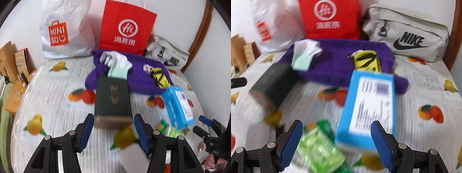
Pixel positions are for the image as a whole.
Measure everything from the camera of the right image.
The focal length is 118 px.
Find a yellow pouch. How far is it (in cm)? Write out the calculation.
Location: (367, 61)
Edge pixels: (353, 63), (379, 60)
Size in the image = sqrt((379 - 353)**2 + (63 - 60)**2) = 26 px
Real size ~ 7.3 cm
Depth = focal length * real size / size in the image = 118 * 7.3 / 26 = 33.1 cm
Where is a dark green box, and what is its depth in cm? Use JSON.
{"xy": [273, 84], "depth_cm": 24.4}
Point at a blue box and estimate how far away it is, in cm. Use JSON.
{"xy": [368, 110], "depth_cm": 17.7}
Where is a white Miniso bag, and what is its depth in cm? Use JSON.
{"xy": [271, 19], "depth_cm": 34.2}
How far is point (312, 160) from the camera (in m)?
0.156
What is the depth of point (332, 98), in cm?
27.7
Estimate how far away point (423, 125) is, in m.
0.197
